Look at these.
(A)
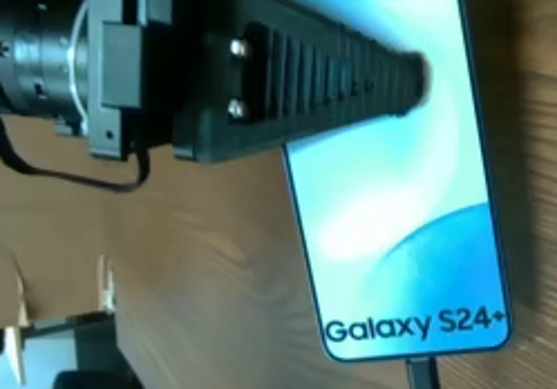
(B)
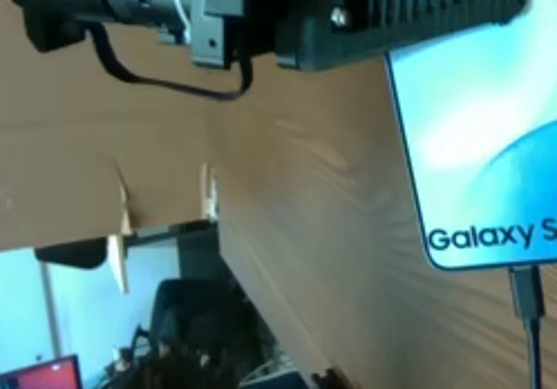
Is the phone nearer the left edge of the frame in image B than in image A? No.
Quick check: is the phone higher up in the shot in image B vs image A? Yes.
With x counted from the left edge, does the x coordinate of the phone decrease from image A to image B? No.
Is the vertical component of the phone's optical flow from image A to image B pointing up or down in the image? Up.
